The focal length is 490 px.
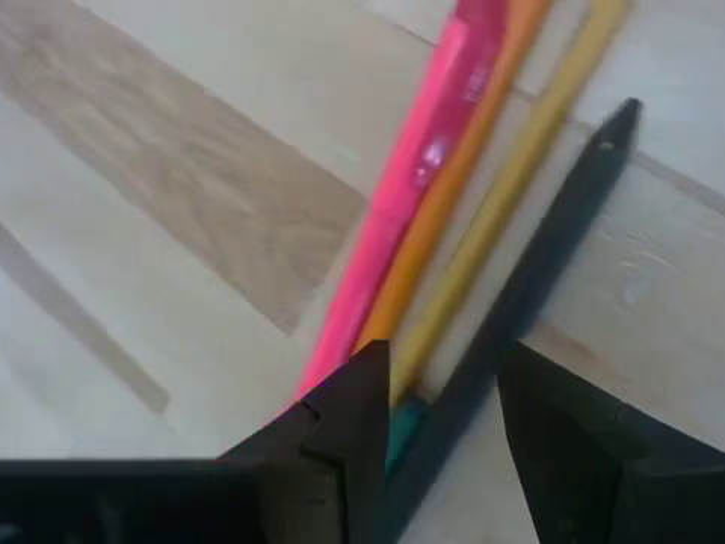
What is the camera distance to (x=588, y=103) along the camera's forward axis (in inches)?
4.38

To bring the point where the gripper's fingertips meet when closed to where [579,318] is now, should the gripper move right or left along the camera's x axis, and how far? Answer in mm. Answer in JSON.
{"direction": "right", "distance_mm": 33}

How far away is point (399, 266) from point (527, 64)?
0.194ft

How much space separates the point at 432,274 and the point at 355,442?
0.222 ft

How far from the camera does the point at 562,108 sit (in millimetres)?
112

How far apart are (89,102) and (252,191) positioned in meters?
0.082

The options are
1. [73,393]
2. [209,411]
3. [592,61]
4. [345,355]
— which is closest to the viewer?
[592,61]

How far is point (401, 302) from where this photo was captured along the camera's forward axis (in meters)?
0.128

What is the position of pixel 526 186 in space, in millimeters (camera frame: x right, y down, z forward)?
(40, -21, 116)

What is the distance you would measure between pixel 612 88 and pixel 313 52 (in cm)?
8.3

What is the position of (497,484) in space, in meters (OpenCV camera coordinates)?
(0.034, 0.053, 0.119)

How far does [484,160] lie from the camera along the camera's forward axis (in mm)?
122

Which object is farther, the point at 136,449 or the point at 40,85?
the point at 40,85

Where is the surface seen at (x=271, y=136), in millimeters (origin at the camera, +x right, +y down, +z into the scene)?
(-27, -41, 150)

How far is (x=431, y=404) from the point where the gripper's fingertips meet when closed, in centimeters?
2.3

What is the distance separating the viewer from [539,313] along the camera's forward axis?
0.377ft

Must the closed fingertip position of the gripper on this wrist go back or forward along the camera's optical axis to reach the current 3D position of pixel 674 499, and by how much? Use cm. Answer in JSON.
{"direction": "back", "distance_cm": 6.1}

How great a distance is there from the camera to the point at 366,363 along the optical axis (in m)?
0.091

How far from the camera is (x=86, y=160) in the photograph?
18.5cm

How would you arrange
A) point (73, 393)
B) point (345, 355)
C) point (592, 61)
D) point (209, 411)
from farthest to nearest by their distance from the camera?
point (73, 393)
point (209, 411)
point (345, 355)
point (592, 61)

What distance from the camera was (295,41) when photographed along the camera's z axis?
146 mm

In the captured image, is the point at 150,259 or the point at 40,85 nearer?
the point at 150,259

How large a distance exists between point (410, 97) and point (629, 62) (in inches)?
2.11

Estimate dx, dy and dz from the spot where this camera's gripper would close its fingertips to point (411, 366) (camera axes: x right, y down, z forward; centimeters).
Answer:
(-0.6, 0.5, 1.8)

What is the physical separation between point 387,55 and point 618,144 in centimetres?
6.5

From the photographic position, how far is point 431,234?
12.4 cm

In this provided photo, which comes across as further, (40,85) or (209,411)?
(40,85)
